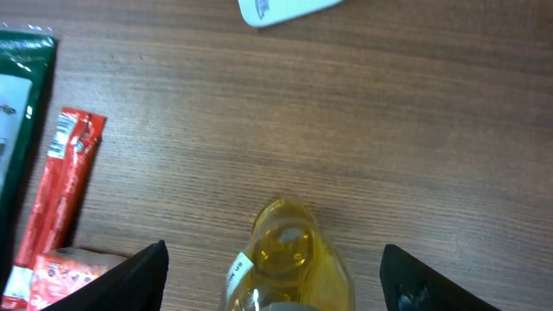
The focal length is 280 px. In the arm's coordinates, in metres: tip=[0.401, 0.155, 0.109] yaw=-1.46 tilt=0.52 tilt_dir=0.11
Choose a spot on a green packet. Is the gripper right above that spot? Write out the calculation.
Green packet: pixel (28, 47)
Spot straight below the gripper: (273, 216)
Gap right in the image ≈ -0.197 m
Gap up in the image ≈ 0.129 m
Image right, in the arm's axes = (cos(yaw), sin(yaw)) = (cos(-1.46), sin(-1.46)) = (0.111, -0.994)
Image up, in the arm's axes = (-sin(yaw), cos(yaw)) = (0.994, 0.111)
Move = gap right * image right + gap up * image up = -0.197 * (0.111, -0.994) + 0.129 * (0.994, 0.111) = (0.106, 0.210) m
Goal = tip + move = (0.401, 0.155) + (0.106, 0.210) = (0.507, 0.365) m
Distance to move = sqrt(0.106^2 + 0.210^2) = 0.235 m
Lined up (within 0.02 m)? 0.235 >= 0.02, so no
